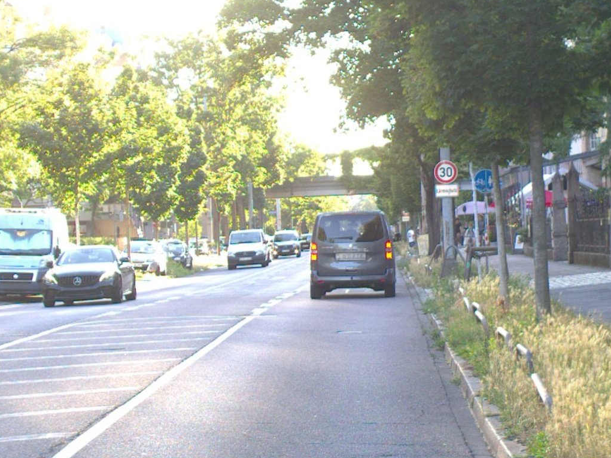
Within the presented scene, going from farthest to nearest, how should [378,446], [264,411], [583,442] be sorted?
1. [264,411]
2. [378,446]
3. [583,442]

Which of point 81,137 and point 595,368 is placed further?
point 81,137

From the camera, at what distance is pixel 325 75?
60280mm

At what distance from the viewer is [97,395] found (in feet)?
62.3

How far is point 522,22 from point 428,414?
16.8 ft

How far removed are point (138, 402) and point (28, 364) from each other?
5715 mm

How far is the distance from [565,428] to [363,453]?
1.67 m

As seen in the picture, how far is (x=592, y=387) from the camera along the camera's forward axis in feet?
45.3

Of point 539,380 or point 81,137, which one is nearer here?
point 539,380

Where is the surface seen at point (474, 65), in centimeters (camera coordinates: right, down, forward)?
(175, -168, 2126)

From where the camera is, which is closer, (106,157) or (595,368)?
(595,368)

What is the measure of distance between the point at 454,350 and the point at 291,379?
16.2 ft

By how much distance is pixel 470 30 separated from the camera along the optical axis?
2160cm

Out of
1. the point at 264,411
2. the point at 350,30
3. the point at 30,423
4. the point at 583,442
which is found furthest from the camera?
the point at 350,30

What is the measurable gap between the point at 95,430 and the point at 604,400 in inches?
165

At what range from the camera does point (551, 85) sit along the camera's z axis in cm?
2146

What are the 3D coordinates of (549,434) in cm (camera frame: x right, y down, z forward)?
(165, 139, 1389)

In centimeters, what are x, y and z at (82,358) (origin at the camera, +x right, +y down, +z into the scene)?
(-270, 156, 2477)

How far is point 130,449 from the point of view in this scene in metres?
14.5

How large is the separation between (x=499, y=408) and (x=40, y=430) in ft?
11.7

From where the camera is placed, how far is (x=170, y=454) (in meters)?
14.1

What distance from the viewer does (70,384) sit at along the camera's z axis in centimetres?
2062

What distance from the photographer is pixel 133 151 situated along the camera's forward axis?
6885cm
